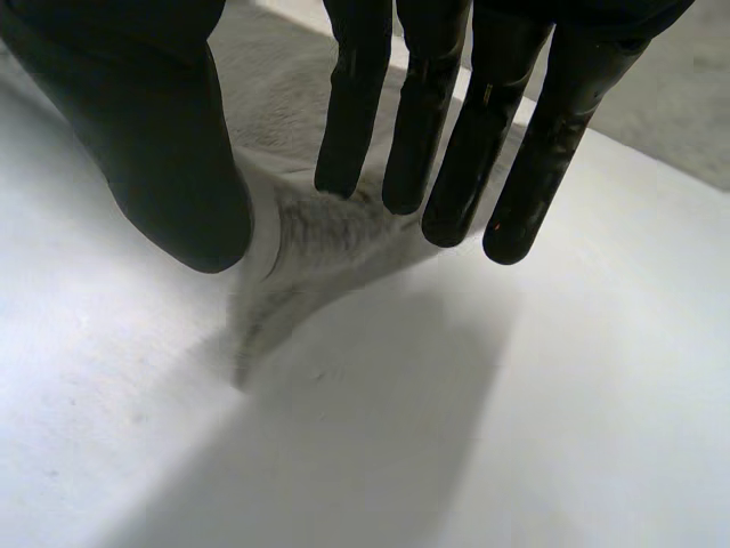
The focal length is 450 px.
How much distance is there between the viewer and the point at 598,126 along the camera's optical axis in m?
0.564

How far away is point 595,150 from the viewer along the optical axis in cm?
51.8

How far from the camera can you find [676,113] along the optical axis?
520 millimetres

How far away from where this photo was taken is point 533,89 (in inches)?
22.66

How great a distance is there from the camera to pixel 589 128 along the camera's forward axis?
0.555m

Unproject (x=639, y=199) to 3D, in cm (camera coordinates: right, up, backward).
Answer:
(29.7, 7.6, -47.6)

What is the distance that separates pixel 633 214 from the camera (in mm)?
454

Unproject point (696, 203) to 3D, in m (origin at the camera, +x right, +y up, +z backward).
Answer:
(0.376, 0.075, -0.499)

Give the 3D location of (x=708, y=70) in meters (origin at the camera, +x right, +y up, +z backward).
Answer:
(0.383, 0.220, -0.491)

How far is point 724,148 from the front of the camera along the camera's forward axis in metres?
0.514

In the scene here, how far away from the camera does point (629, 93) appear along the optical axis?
53.4 centimetres

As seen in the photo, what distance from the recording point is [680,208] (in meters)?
0.486
